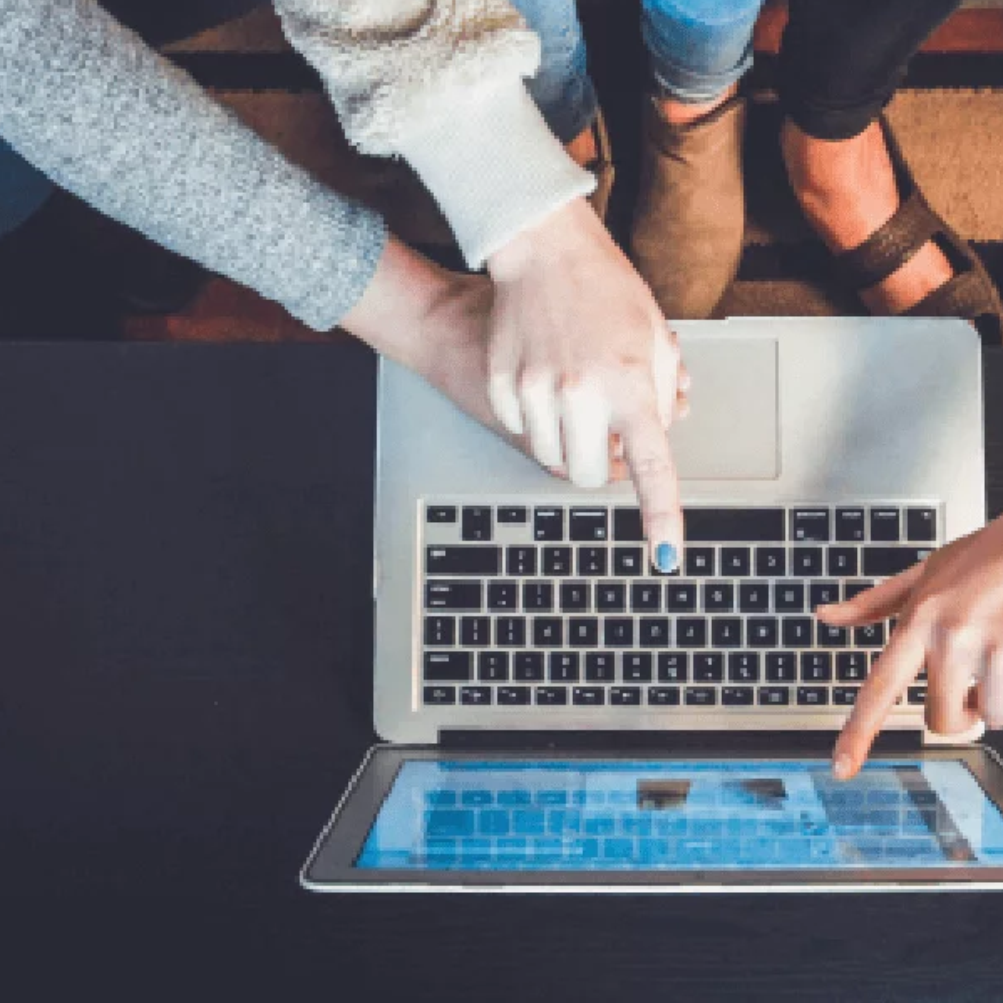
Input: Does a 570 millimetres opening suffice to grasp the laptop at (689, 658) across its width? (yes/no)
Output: Yes.
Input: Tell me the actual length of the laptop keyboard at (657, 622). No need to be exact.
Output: About 251 millimetres.
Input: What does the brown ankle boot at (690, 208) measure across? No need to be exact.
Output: About 77 millimetres.
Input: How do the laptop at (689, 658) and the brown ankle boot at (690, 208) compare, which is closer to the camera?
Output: The laptop.
